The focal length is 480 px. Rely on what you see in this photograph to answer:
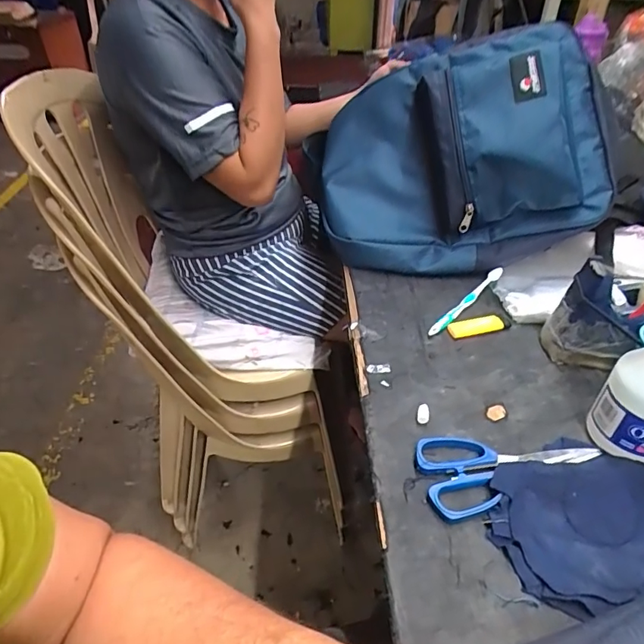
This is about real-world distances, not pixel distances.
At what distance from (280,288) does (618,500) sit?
583 mm

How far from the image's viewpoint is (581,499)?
1.390 ft

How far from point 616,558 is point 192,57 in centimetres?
74.0

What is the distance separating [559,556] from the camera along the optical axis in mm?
391

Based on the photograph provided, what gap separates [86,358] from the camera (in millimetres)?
1843

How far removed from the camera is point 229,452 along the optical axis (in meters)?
0.97

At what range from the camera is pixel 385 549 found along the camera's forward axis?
1.325 ft

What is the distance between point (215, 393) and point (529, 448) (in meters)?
0.55

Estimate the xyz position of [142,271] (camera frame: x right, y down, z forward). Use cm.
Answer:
(-36.9, -10.3, 98.2)

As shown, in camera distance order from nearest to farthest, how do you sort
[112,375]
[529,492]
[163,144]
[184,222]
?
[529,492], [163,144], [184,222], [112,375]

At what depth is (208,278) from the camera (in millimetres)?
847

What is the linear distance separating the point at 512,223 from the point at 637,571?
45.5 cm

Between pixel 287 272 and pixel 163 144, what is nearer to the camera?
pixel 163 144

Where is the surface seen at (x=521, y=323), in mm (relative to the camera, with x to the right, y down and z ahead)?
(260, 2, 624)

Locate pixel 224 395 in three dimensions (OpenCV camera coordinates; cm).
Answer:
(-17.7, 13.3, 86.2)

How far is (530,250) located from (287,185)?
0.45m

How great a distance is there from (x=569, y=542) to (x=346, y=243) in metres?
0.47

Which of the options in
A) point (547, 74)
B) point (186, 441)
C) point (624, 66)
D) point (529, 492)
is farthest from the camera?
point (624, 66)

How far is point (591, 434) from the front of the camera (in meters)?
0.49

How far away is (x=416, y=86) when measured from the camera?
69.4cm

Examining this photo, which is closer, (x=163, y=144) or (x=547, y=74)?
(x=547, y=74)

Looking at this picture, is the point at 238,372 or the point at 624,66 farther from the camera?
the point at 624,66

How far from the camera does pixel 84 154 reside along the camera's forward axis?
0.84 metres
